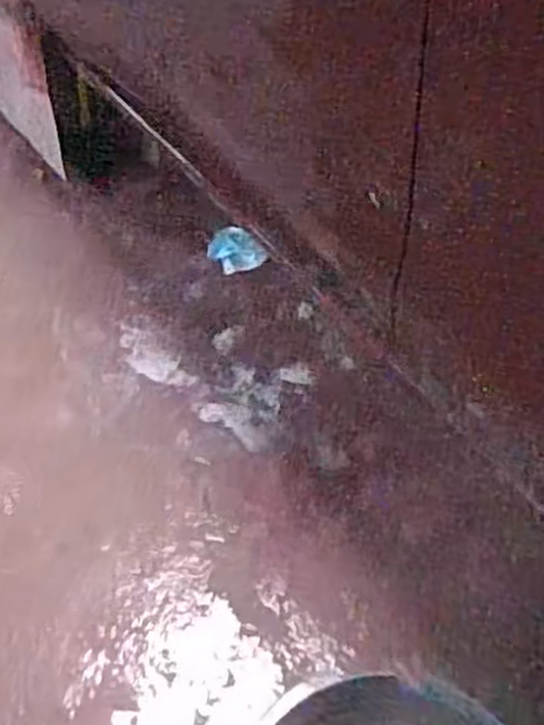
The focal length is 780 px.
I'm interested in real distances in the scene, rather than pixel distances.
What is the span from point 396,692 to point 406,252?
2.109 feet

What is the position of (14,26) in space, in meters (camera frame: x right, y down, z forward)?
(-0.395, -0.514, 1.119)

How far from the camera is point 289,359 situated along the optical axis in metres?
1.137

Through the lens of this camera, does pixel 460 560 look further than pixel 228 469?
No

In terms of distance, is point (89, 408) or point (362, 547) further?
point (89, 408)

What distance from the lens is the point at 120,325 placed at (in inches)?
46.05

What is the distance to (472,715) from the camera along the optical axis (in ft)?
2.122

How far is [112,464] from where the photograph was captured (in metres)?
1.020

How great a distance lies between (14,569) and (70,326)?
1.253 feet

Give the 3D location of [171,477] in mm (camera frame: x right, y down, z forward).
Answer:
(-129, 140, 1013)

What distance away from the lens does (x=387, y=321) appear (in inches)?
44.46

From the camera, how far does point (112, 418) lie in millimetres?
1073

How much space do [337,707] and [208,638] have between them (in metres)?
0.271

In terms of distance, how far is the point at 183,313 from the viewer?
1187 millimetres

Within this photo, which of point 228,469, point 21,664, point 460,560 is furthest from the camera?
point 228,469

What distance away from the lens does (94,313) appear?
118.1cm

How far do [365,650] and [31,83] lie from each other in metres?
0.945

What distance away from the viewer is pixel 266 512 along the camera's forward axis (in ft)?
3.252

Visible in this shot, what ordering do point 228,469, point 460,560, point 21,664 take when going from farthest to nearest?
point 228,469, point 460,560, point 21,664

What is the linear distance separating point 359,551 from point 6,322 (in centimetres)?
61.7

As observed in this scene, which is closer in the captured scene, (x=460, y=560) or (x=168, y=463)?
(x=460, y=560)

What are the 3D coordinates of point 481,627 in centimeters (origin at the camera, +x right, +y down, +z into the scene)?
(21.6, 27.1, 88.1)

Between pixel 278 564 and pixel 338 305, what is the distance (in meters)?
0.395
